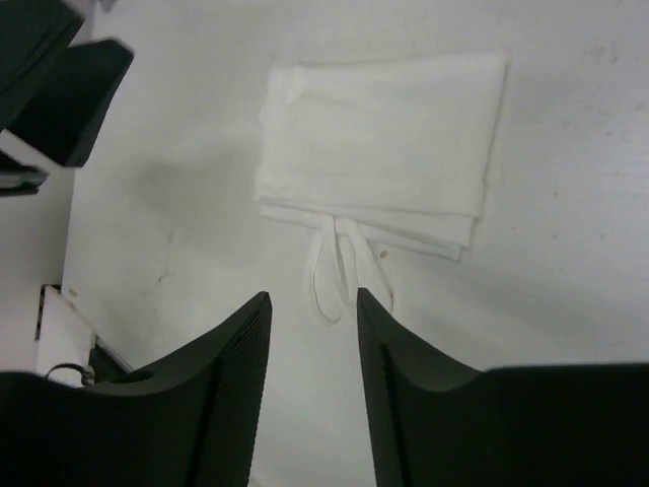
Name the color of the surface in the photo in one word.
White

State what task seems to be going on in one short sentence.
A robot appears to be folding or handling a white fabric item.

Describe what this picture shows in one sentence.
A folded white cloth item with thin straps or loops lies on a scuffed white surface, with dark gripper jaws in the foreground and another dark mechanical part at the upper left.

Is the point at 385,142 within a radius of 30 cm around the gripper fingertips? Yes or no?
Yes

